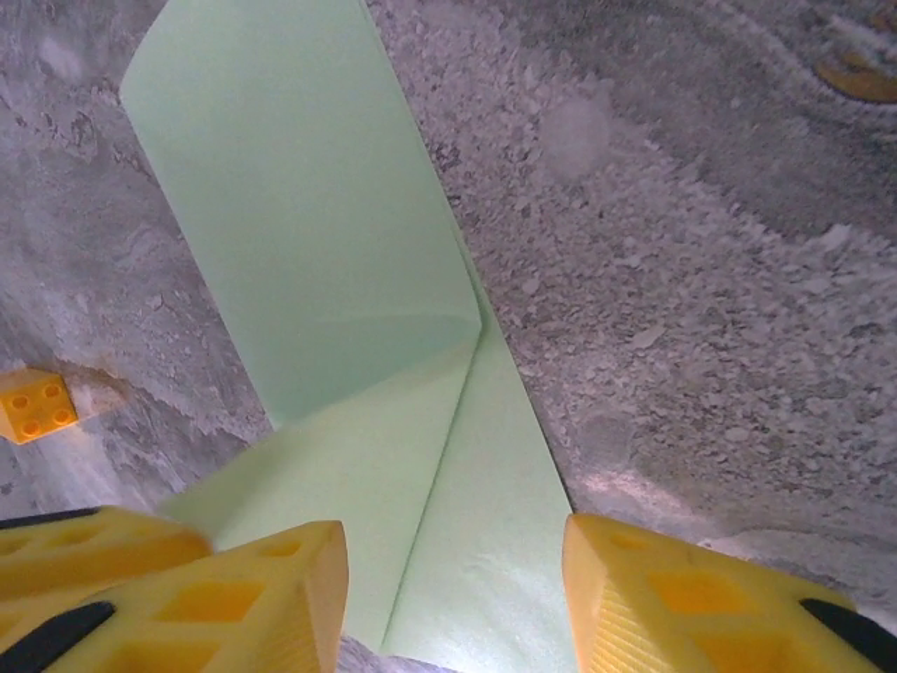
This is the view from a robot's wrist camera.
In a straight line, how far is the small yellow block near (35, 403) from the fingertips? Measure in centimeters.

From the end effector fingertips to the small yellow block near (35, 403) it is 33.1 centimetres.

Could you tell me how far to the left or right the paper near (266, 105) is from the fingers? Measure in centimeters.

For the fingers to line up with the paper, the hand should shift 4.5 centimetres to the left.

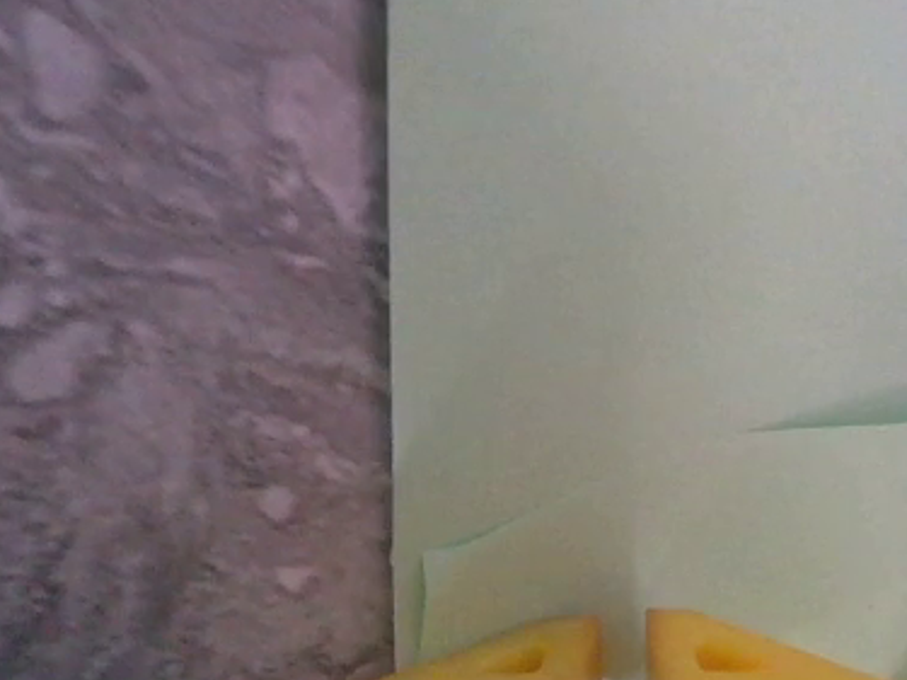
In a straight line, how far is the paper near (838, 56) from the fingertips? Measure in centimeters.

From the end effector fingertips to the paper near (838, 56) it is 6.1 centimetres.

